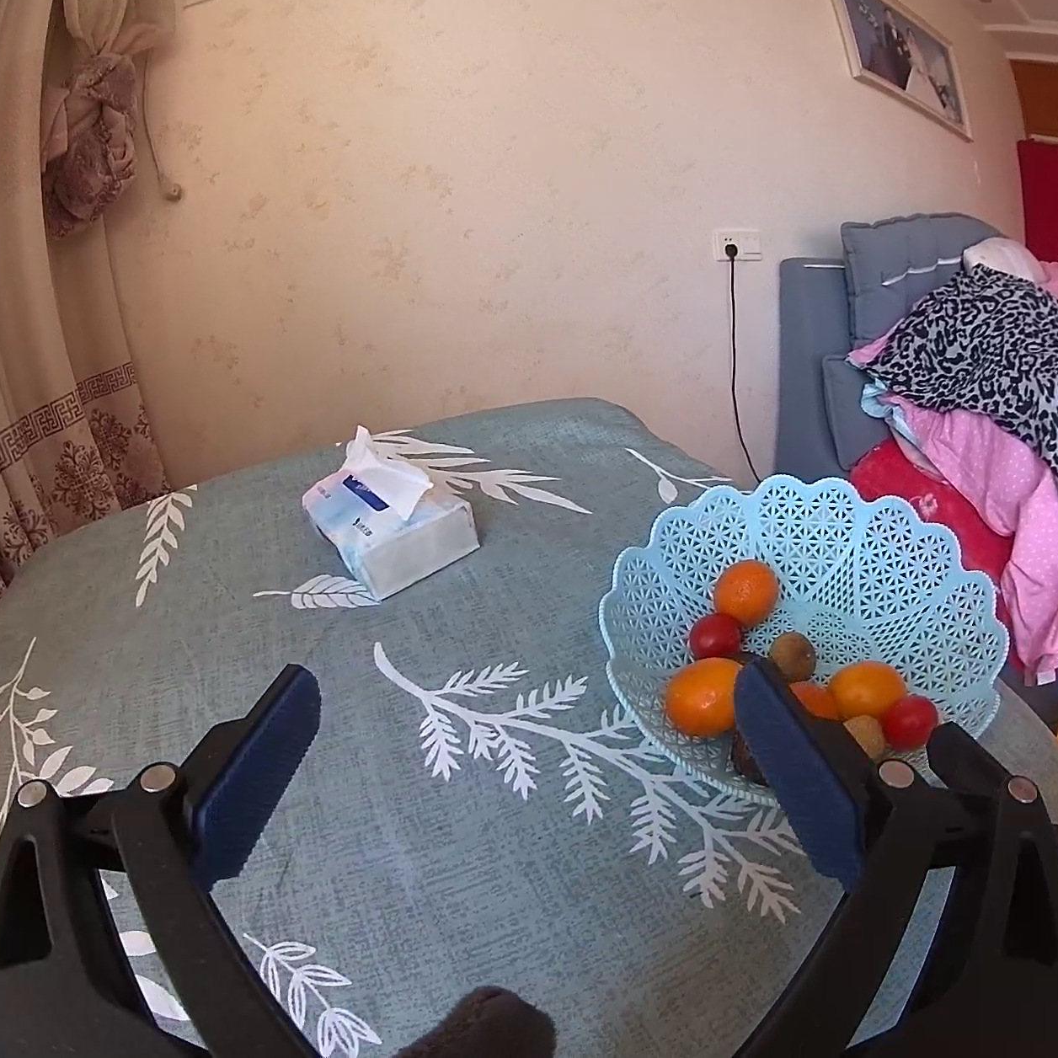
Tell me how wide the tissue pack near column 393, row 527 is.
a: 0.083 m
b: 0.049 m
a

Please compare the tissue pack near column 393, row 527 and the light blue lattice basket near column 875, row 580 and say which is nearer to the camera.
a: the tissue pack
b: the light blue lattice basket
b

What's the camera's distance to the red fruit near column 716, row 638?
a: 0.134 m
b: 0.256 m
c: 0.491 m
b

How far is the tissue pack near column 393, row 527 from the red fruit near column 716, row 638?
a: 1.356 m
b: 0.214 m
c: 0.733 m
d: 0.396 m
b

